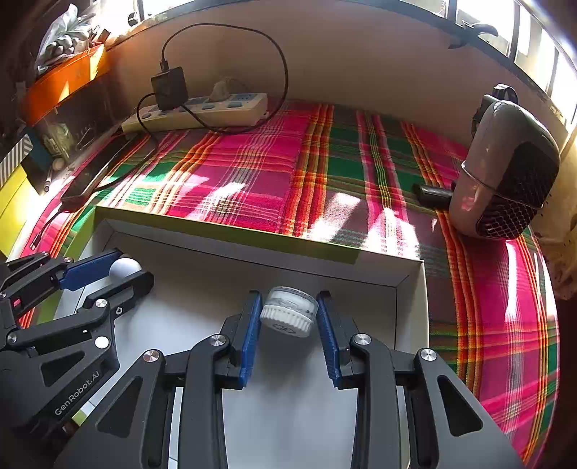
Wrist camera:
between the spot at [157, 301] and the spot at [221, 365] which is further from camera the spot at [157, 301]
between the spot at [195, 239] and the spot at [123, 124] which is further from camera the spot at [123, 124]
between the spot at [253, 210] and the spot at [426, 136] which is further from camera the spot at [426, 136]
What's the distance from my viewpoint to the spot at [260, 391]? 100 mm
